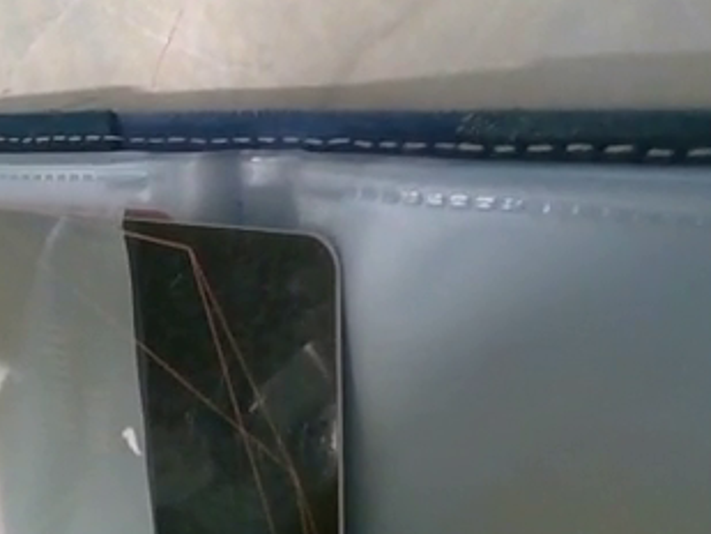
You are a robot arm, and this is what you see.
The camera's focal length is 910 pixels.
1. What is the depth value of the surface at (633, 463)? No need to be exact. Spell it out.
eighty-two millimetres
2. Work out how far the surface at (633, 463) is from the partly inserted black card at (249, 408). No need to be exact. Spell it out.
forty-one millimetres
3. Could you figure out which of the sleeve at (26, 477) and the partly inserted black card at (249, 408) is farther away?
the sleeve
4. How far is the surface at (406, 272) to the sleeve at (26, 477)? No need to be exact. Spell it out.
seventy-three millimetres
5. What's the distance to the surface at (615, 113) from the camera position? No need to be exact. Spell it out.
eighty millimetres
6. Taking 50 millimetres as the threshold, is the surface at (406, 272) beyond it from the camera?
yes
